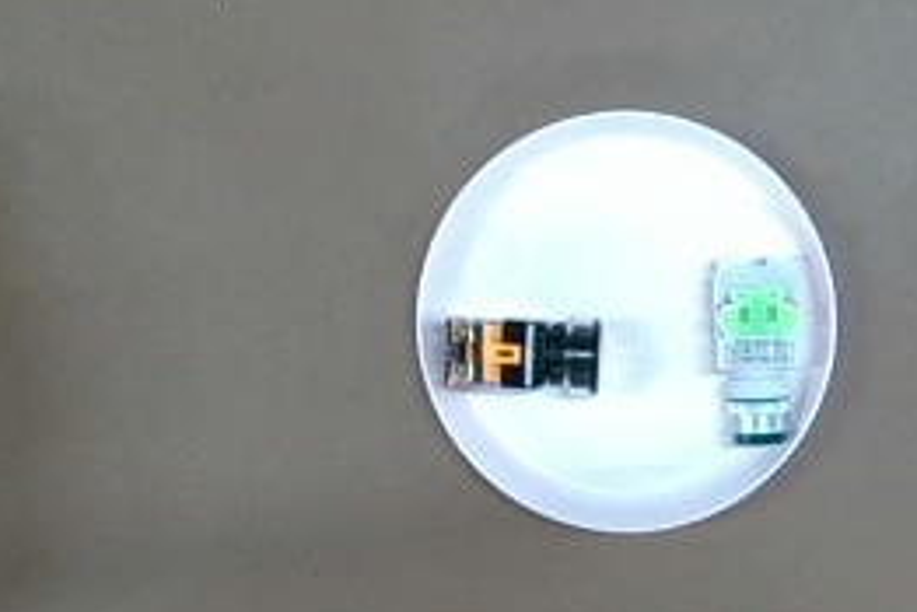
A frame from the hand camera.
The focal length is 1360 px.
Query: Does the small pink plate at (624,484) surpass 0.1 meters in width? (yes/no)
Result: Yes
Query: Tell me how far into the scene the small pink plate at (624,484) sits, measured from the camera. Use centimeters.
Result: It's 61.5 centimeters away.
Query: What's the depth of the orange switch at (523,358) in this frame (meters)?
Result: It's about 0.578 meters away.
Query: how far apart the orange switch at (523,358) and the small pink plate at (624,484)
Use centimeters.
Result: Approximately 7.8 centimeters.
